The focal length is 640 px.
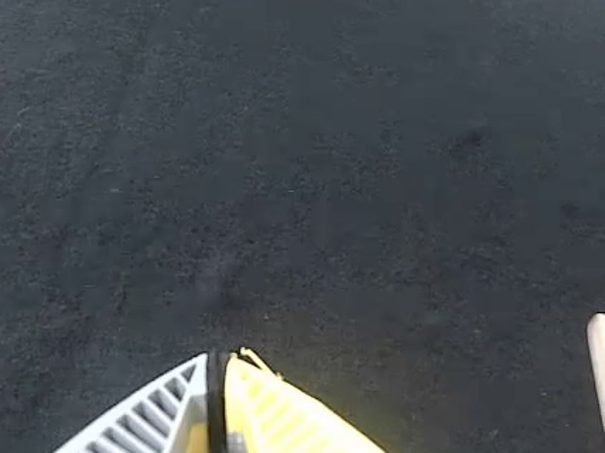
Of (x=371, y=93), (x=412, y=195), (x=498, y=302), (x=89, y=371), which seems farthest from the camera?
(x=371, y=93)

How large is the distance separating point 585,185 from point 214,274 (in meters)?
0.161

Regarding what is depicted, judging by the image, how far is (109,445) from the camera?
3.86 inches

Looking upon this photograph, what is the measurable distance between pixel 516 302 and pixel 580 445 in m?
0.053

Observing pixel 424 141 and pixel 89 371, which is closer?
pixel 89 371

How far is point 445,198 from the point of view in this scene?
26.6 centimetres

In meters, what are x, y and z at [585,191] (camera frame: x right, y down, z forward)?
(0.116, -0.014, 0.277)

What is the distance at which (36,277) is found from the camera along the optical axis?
0.718ft

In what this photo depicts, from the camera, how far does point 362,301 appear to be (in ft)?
0.748

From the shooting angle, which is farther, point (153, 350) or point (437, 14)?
point (437, 14)

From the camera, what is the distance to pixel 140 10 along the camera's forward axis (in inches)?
13.07

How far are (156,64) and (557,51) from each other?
0.661 ft

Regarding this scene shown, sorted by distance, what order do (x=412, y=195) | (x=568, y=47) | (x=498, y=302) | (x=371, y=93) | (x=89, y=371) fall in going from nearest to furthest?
1. (x=89, y=371)
2. (x=498, y=302)
3. (x=412, y=195)
4. (x=371, y=93)
5. (x=568, y=47)

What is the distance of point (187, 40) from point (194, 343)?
0.567 ft

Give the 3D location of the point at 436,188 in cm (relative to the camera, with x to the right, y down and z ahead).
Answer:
(5.4, -1.5, 27.0)

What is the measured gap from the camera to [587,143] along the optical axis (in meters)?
0.298

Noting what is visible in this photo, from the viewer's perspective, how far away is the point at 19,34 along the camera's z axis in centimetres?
30.9

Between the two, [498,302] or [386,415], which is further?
[498,302]

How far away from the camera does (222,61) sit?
311mm

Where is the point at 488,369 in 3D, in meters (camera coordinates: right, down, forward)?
(0.061, 0.047, 0.216)

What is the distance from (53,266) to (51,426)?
0.062m

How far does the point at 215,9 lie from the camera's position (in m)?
0.340

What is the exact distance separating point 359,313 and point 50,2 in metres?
0.233
